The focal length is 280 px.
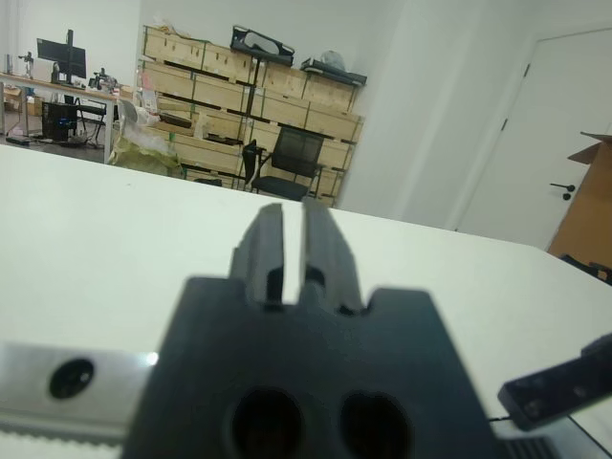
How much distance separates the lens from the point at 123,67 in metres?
3.14

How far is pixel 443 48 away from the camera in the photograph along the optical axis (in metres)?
2.09

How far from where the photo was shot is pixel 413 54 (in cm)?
211.4

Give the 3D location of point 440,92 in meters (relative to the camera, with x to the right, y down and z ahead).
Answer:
(1.158, -1.085, 2.190)

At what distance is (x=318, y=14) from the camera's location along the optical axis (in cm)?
266.0

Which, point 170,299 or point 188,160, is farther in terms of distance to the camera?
point 188,160

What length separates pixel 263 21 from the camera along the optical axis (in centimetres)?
263.8

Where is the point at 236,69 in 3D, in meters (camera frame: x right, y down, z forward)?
(-0.459, -1.351, 2.346)

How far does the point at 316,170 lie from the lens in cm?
234.7

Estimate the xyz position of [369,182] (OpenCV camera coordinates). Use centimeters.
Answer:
(67.3, -42.6, 244.0)

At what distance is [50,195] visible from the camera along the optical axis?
36.4 centimetres

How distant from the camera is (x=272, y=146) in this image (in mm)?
2500

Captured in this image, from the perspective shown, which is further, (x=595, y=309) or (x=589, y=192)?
(x=589, y=192)

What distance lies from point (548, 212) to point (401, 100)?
127.1 centimetres

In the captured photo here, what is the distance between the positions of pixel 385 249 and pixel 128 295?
37.7 centimetres

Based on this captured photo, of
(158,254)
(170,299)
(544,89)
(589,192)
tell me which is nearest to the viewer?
(170,299)

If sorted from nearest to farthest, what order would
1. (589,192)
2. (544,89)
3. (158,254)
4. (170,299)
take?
(170,299) → (158,254) → (589,192) → (544,89)

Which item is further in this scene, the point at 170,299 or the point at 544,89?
the point at 544,89

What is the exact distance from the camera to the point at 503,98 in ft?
7.10

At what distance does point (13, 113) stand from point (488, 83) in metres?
5.13

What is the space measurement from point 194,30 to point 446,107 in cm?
232.7

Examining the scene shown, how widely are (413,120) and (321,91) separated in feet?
2.67

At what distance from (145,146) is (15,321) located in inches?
86.33
